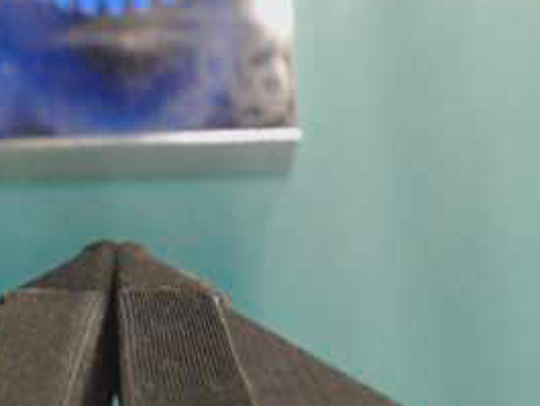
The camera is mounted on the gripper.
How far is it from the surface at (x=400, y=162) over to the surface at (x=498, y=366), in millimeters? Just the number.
57
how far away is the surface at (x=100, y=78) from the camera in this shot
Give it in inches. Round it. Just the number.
12
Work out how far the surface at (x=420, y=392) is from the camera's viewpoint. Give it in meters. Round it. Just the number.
0.31
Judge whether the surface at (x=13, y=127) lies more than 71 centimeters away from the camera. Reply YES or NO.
NO
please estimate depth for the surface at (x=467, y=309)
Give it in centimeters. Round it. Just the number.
32
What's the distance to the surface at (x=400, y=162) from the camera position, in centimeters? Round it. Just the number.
33
